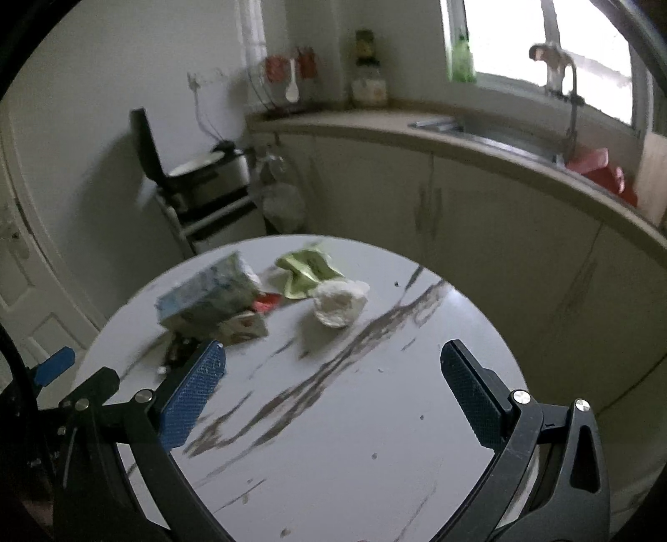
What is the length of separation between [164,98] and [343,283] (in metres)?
1.063

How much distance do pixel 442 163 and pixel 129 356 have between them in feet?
2.286

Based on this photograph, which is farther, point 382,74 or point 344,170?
point 382,74

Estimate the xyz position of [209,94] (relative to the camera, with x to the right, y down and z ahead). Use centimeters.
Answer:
(-52.0, -74.4, 82.3)

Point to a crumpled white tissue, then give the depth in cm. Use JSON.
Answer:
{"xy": [338, 302], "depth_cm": 25.6}

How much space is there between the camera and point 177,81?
2.284 ft

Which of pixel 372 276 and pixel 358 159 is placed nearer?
pixel 372 276

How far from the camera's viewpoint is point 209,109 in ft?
2.822

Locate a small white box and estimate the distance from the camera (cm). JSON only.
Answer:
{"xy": [244, 325], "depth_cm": 25.7}

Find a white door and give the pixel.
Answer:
[25,292]

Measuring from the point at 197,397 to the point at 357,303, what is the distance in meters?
0.190

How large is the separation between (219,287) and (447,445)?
0.259m

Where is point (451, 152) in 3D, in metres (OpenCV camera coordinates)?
(0.272, -0.260, 0.489)

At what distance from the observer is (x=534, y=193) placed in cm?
38.9

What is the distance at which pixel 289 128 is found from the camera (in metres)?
0.829

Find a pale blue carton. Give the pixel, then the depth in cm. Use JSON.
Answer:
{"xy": [209, 292], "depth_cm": 24.1}

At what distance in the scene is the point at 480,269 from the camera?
59.0cm

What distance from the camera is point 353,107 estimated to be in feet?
3.457

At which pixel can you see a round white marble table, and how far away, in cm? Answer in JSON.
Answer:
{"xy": [354, 417], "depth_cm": 19.2}

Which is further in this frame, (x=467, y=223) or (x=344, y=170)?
(x=344, y=170)

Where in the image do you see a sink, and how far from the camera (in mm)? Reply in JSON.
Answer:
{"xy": [492, 129], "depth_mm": 784}

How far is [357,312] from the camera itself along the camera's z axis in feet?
0.845

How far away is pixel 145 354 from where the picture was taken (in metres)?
0.253
